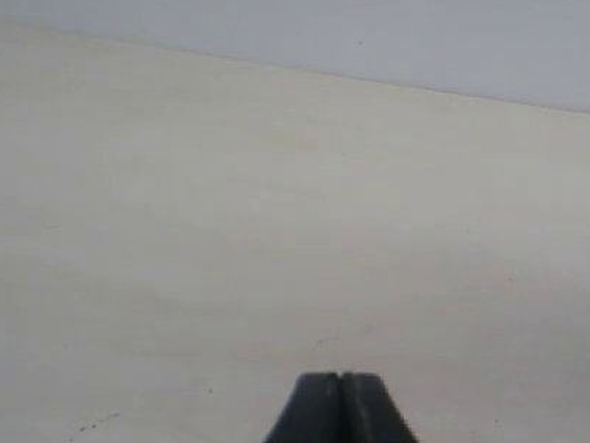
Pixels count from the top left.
**Tell me how far into the scene the surface at (439, 145) sits, measured from the camera. (in m) Tell me briefly.**
The surface at (439, 145) sits about 0.575 m away.

**how far away is the surface at (170, 128) from the camera in this shot
(in m) Tell me briefly.**
Close to 0.559 m.

**Estimate the distance that separates the surface at (141, 366) and the surface at (512, 73). (in m) Tell me briefly.**
~0.442 m

